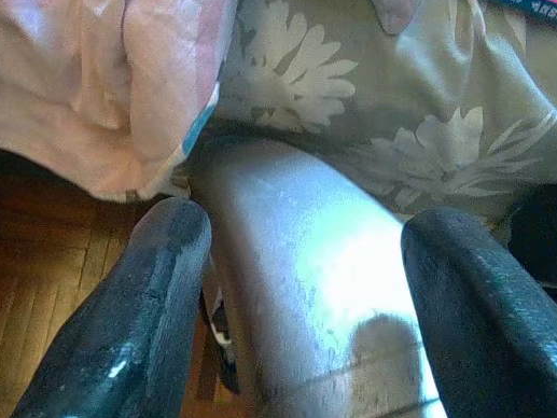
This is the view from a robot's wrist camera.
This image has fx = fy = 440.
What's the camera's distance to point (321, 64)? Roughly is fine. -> 243 millimetres
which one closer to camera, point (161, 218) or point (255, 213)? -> point (161, 218)
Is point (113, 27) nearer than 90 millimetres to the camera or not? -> nope
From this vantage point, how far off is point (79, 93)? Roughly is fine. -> 207 millimetres
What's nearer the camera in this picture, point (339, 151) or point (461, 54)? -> point (461, 54)
